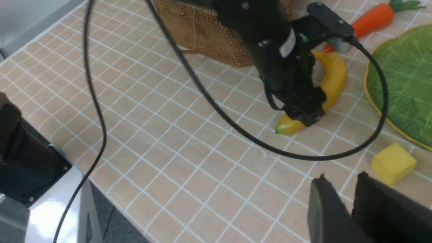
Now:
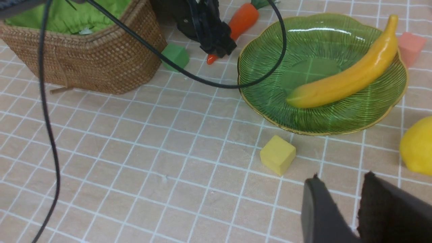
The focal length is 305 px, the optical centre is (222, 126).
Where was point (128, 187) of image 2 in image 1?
[229, 153]
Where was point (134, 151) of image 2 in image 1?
[241, 121]
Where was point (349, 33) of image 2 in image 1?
out of view
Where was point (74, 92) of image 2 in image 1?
[197, 57]
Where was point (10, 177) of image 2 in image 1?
[131, 116]
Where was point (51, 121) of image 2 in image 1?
[173, 77]
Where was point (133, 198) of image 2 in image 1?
[232, 163]
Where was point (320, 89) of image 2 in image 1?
out of view
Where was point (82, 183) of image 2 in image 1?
[190, 137]
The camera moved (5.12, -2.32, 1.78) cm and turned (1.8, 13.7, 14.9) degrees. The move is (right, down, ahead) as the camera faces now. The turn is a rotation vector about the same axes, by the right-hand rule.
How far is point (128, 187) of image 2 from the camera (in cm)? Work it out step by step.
Match in image 1: (229, 153)
Lens distortion: small
Corrected for the turn = (229, 153) rotated by (-1.8, -13.7, -14.9) degrees = (164, 170)
Disparity in x = 164 - 128 = 36 px
Pixels from centre = 164 - 222 = -58 px
Depth = (focal length * move right - pixels from centre * move ahead) / disparity = (305 * 5.12 - (-58) * 1.78) / 36 = (1561.6 - (-103.24)) / 36 = 1664.84 / 36 = 46.2 cm
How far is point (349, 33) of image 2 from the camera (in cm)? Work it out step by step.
Match in image 1: out of view, so can't triangulate
Depth by eye: about 51.2 cm
